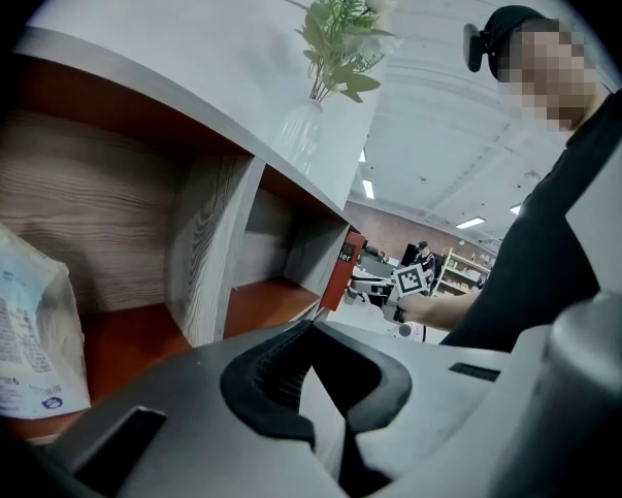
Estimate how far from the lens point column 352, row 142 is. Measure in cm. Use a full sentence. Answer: From the lens, point column 352, row 142 is about 53.8 cm away.
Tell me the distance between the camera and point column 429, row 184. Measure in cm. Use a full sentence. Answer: From where the picture was taken, point column 429, row 184 is about 268.1 cm away.
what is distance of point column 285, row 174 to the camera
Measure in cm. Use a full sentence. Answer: The camera is separated from point column 285, row 174 by 12.0 cm.
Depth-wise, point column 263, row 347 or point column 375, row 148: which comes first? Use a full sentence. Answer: Point column 263, row 347 and point column 375, row 148 differ in depth, and the closer of them is point column 263, row 347.
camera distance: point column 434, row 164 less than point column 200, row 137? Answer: No
